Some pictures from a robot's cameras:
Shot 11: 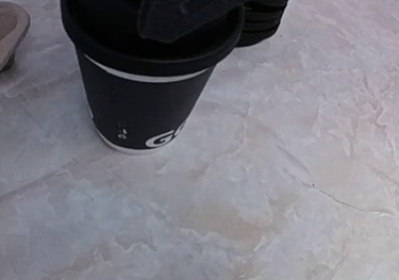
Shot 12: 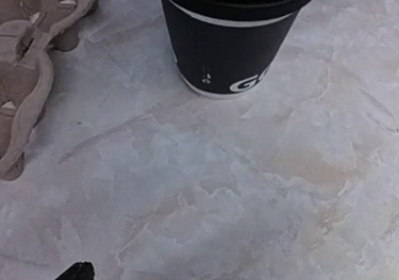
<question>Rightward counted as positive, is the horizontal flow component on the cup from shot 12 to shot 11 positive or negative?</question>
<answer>Negative.</answer>
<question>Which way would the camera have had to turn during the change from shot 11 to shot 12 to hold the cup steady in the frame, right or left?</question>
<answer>Right.</answer>
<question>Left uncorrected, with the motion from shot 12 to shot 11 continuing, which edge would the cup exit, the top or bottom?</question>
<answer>Bottom.</answer>
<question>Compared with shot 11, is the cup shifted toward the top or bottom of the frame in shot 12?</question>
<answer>Top.</answer>
